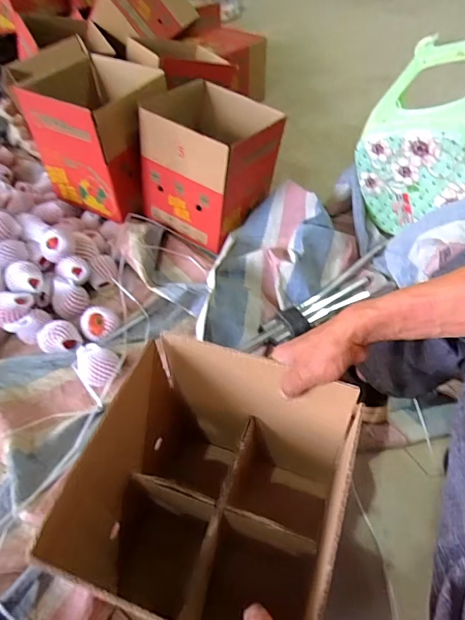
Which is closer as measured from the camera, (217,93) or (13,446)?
(13,446)

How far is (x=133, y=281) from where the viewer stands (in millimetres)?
1081

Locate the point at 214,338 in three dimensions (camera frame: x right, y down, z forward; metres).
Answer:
(-0.035, 0.057, 0.899)

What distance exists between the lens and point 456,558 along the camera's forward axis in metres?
0.385

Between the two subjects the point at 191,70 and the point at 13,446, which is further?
the point at 191,70

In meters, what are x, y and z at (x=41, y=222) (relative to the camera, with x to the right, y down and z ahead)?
(-0.439, -0.202, 1.019)

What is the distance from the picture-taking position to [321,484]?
0.716 m

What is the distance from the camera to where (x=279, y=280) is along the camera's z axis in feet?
3.374

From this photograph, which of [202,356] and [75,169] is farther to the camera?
[75,169]

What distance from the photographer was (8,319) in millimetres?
918

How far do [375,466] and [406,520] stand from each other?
0.299ft

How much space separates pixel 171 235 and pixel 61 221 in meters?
0.276

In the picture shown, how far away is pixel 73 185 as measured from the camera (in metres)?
1.173

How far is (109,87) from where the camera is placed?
119.3 cm

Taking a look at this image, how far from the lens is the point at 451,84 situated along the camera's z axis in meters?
1.081

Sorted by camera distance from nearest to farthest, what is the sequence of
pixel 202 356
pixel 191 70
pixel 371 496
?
pixel 202 356 < pixel 371 496 < pixel 191 70

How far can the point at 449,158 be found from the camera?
90.3 cm

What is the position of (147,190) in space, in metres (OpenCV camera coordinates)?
(-0.224, -0.316, 1.153)

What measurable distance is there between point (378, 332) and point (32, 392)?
70.4cm

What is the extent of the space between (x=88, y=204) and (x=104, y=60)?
1.218 ft

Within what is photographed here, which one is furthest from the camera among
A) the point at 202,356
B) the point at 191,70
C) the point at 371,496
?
the point at 191,70

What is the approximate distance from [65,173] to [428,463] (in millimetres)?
1067

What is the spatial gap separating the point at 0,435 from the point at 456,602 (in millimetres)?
704
